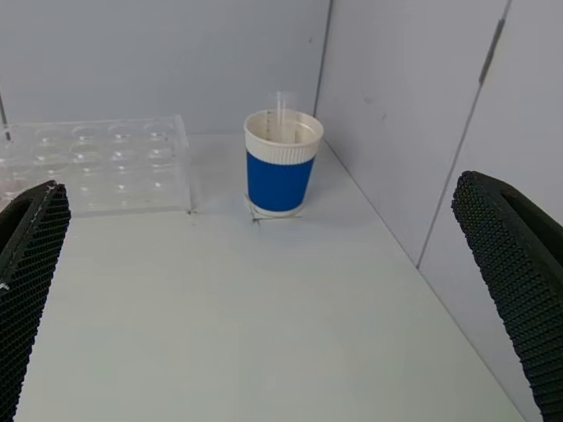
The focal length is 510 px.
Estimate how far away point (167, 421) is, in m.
0.34
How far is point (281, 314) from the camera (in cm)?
41.9
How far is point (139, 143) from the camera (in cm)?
51.8
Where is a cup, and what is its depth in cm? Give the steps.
Position in the image: (282, 129)
Edge pixels: (283, 109), (283, 216)
Size in the image = 216 - 109 = 107 px
Real size: about 10.9 cm
Depth = focal length * real size / size in the image = 510 * 10.9 / 107 = 52.0 cm
